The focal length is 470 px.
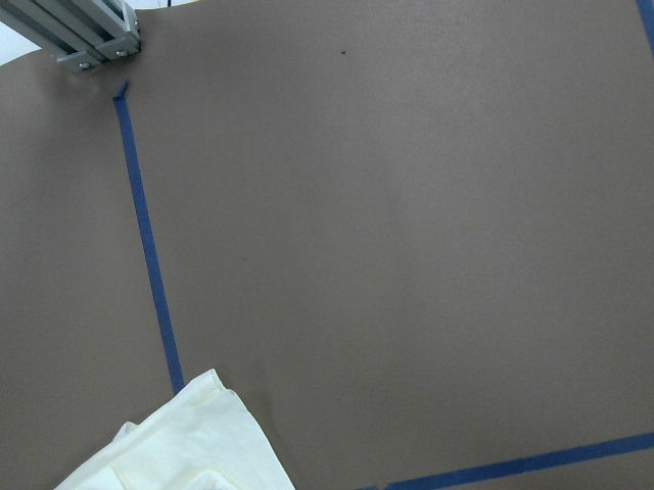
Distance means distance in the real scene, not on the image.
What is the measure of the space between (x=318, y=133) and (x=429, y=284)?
14.2 cm

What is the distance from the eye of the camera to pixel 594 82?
1.104ft

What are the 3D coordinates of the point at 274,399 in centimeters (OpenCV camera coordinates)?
(-4.0, 11.7, 35.2)

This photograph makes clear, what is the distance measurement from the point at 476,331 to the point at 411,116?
6.46 inches

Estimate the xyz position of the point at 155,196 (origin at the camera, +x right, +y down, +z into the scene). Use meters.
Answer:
(-0.138, -0.038, 0.379)

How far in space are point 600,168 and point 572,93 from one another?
0.190 ft

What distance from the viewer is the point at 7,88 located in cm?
40.7

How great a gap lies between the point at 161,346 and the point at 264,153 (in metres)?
0.170

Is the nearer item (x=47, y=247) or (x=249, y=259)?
(x=249, y=259)

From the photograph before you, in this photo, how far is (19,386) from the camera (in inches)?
15.07

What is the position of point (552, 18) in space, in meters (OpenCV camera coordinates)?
(0.164, -0.164, 0.345)

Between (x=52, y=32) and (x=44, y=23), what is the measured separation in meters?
0.011

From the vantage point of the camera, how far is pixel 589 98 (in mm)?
336

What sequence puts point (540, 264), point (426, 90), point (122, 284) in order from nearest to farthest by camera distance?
point (540, 264) < point (426, 90) < point (122, 284)

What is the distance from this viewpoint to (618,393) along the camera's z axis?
1.044 ft

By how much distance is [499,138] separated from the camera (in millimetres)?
343

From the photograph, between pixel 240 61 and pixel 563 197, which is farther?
pixel 240 61

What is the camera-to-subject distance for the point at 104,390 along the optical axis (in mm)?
372

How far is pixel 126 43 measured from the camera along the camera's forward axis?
37.1 cm

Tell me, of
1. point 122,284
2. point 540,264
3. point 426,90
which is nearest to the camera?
point 540,264

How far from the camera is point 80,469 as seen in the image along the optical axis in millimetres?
365

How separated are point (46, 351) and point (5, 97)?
22.2 centimetres
